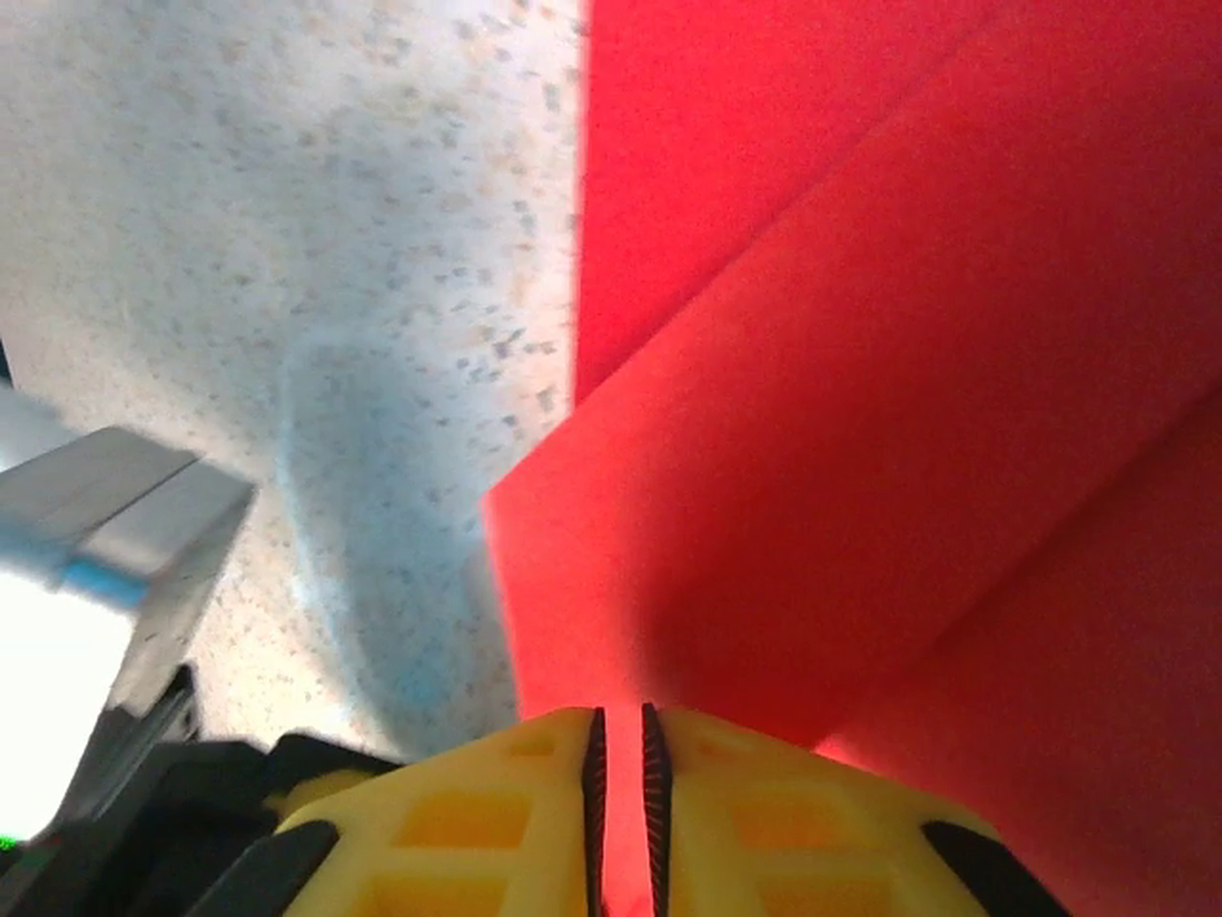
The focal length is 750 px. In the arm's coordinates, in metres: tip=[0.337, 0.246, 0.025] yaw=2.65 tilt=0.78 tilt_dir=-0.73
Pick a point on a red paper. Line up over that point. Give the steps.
Red paper: at (860, 440)
Spot straight below the gripper: (698, 694)
Gap right in the picture ≈ 0.021 m
Gap up in the picture ≈ 0.040 m
Picture right, in the arm's axes = (cos(yaw), sin(yaw)) = (cos(2.65), sin(2.65)) = (-0.882, 0.472)
Picture up, in the arm's axes = (-sin(yaw), cos(yaw)) = (-0.472, -0.882)
Move = gap right · picture right + gap up · picture up = 0.021 · (-0.882, 0.472) + 0.040 · (-0.472, -0.882) = (-0.037, -0.025) m
New position = tip + move = (0.337, 0.246) + (-0.037, -0.025) = (0.300, 0.221) m
Distance to move = √((-0.037)² + (-0.025)²) = 0.045 m
Lined up to begin with (within 0.02 m)? 0.045 ≥ 0.02, so no
